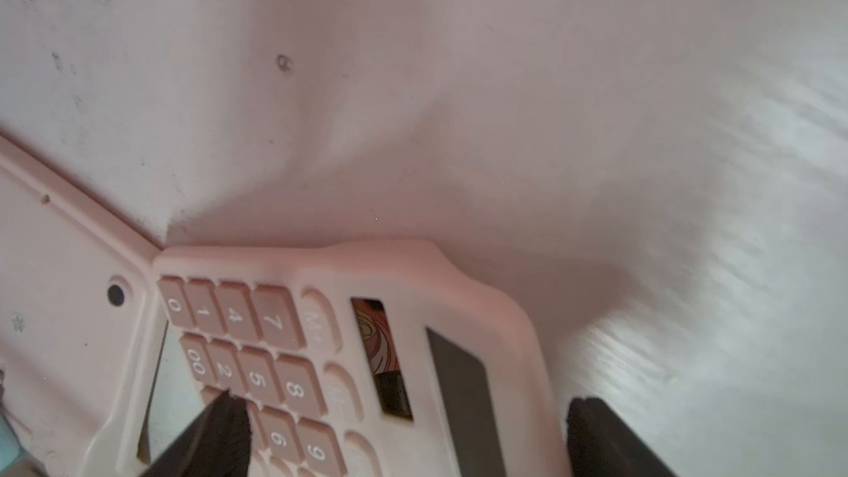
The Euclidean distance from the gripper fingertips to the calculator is 4 centimeters.
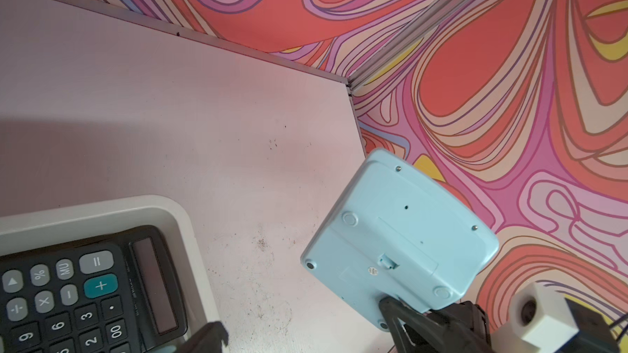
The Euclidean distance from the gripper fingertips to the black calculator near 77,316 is 26 centimeters.
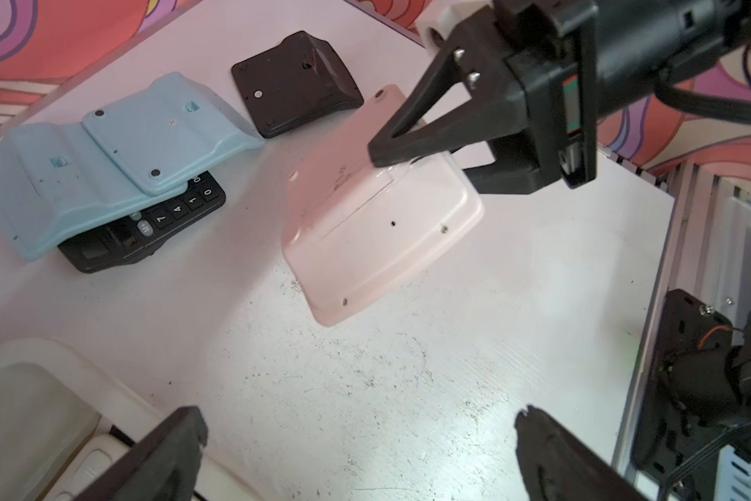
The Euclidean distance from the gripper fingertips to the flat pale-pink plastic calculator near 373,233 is 10 centimeters.
